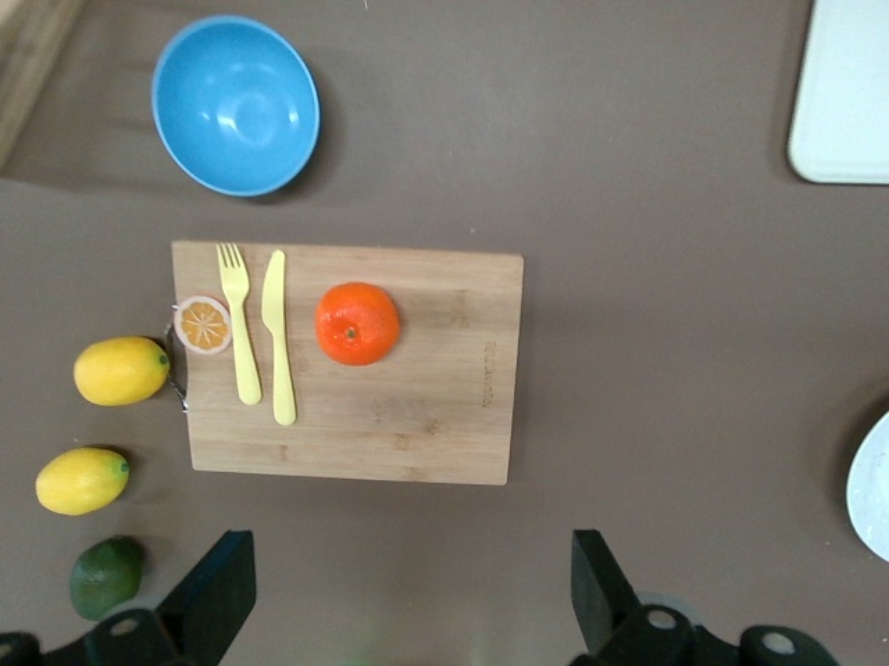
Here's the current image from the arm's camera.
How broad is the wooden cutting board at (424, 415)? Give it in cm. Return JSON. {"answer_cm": 32.4}
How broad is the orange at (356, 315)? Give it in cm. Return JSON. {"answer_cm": 7.3}
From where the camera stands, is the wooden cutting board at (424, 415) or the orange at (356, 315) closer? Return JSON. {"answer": "orange"}
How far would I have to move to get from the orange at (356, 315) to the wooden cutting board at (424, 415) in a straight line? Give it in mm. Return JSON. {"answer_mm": 141}
